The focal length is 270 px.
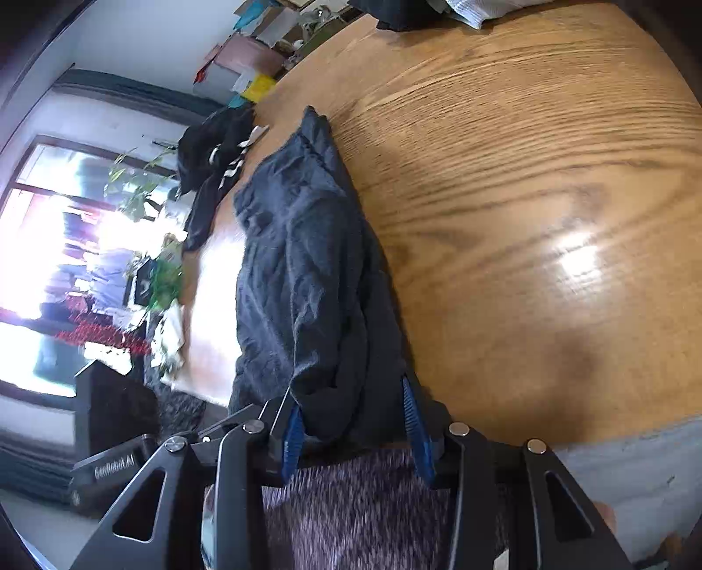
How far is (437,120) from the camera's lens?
16.0cm

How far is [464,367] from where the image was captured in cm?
12.8

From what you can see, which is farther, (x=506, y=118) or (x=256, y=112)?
(x=256, y=112)

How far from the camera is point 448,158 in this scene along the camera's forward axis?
15.1 cm

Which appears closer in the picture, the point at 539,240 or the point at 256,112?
the point at 539,240

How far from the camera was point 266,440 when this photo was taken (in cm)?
7.6

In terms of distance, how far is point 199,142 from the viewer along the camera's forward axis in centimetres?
43.7

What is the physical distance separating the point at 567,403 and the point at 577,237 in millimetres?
80

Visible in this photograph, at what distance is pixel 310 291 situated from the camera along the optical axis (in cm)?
12.6

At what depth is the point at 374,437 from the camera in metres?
0.118

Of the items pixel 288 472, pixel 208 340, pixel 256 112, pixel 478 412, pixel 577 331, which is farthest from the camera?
pixel 256 112

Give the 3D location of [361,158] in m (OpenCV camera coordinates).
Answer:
(0.007, -0.123, 0.201)

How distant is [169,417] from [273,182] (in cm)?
161.5

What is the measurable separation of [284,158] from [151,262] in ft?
1.775

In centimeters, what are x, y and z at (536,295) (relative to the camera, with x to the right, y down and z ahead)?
(8.9, -0.5, 10.9)

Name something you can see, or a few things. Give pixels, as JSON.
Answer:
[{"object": "garment", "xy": [303, 263]}]

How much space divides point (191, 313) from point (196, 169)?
31.2cm

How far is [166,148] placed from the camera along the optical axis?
186.5cm
